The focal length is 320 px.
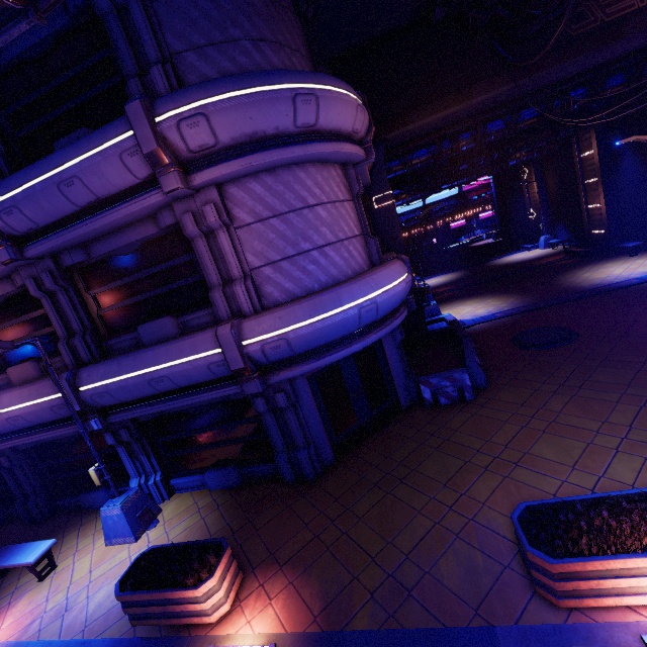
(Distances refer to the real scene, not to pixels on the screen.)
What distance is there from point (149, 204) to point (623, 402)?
39.0 ft

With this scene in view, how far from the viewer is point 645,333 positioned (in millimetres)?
10297

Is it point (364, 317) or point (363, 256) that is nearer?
point (364, 317)

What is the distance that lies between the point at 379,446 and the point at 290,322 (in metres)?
4.62

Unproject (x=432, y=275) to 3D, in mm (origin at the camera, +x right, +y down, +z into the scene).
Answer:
(11254, -4973, 33500)

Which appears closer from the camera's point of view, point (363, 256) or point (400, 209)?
point (363, 256)

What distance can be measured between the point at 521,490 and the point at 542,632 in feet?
8.05

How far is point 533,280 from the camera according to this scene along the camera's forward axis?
20.0 m

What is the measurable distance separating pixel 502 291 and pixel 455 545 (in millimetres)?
17483

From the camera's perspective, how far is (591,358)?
9.90 metres

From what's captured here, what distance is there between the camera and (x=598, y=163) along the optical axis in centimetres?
1973

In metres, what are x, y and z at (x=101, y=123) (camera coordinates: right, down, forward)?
(-5.30, -4.77, 7.72)

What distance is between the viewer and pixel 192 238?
760 centimetres

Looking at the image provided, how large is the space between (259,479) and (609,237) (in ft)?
82.4

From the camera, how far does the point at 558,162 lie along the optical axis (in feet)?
82.6

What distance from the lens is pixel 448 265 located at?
120 ft

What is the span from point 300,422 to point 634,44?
18819 millimetres

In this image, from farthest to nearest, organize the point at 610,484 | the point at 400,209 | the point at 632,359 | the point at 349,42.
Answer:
the point at 400,209 > the point at 349,42 > the point at 632,359 > the point at 610,484

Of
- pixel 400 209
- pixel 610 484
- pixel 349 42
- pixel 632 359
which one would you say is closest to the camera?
pixel 610 484

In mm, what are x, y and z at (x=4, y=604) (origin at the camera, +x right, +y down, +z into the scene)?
(-7772, 6836, 7883)

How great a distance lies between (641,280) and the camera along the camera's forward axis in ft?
46.9

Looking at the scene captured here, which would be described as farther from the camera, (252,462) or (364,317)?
(252,462)

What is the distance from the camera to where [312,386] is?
28.8 feet
